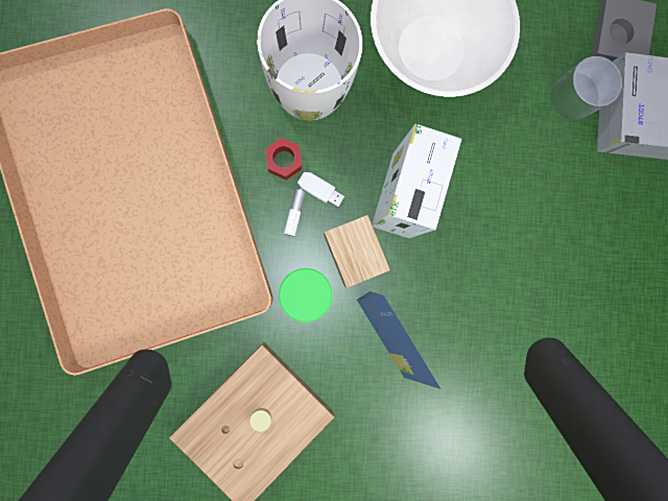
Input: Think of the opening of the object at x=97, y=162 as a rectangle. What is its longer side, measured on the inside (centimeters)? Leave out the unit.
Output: 29
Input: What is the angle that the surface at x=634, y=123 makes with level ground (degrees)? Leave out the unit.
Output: 0
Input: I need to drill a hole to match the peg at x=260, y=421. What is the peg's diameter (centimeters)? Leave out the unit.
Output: 2
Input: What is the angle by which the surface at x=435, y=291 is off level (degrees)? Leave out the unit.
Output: 0
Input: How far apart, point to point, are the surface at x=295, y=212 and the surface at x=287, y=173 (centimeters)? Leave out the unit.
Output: 4
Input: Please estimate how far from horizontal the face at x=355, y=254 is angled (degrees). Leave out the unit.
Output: 0
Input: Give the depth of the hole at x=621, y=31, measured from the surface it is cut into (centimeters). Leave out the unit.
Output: 1
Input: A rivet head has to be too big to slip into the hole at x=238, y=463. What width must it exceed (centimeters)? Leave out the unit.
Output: 1
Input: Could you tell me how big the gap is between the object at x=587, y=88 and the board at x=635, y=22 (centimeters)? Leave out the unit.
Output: 2
